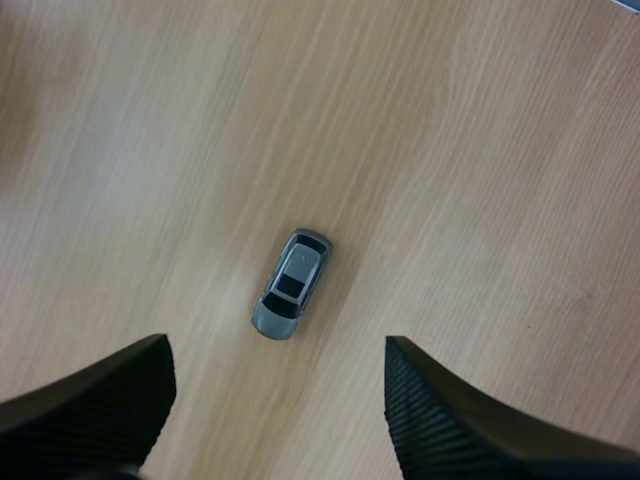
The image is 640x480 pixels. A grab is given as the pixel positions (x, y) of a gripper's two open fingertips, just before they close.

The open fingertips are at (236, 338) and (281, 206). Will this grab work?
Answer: No

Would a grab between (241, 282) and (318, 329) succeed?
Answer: Yes

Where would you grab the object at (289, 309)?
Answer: [[253, 266], [327, 299]]

